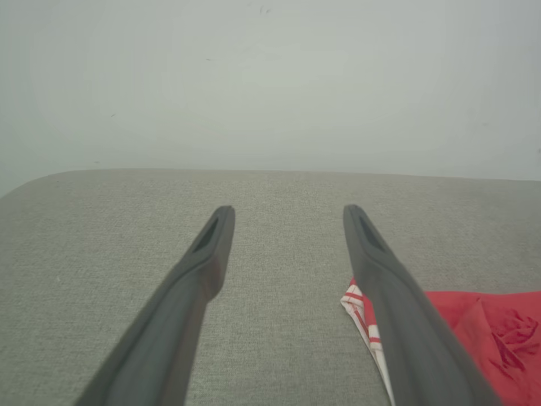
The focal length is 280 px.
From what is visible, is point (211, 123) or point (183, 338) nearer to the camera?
point (183, 338)

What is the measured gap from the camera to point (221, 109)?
0.592 m

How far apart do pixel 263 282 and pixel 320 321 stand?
2.54 inches

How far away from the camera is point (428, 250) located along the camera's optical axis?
12.03 inches

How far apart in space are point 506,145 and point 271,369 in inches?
30.65

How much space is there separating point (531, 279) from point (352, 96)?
452 mm

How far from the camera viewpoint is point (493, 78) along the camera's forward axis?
0.548 metres

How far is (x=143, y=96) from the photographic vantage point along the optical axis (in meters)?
0.583

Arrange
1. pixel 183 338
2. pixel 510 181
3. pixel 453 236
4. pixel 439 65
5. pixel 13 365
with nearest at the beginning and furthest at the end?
1. pixel 183 338
2. pixel 13 365
3. pixel 453 236
4. pixel 510 181
5. pixel 439 65

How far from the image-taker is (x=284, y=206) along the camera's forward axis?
380 millimetres

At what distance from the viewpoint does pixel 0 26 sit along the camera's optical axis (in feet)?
1.696

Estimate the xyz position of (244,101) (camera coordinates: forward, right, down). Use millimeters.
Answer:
(583, -55, -216)

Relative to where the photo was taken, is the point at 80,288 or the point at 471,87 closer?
the point at 80,288

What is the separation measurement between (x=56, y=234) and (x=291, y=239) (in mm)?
268

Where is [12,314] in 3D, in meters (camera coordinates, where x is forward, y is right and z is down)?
(0.243, -0.215, 0.093)

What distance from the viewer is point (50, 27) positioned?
51.7cm

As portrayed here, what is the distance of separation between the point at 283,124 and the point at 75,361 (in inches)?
20.45

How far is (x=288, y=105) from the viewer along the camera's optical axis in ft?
1.924

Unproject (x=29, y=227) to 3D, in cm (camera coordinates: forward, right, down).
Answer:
(34.8, -28.6, 2.9)

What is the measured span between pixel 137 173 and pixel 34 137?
346 millimetres

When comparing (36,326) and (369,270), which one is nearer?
(369,270)

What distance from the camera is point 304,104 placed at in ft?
1.914

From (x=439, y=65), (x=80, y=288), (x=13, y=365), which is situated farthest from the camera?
(x=439, y=65)
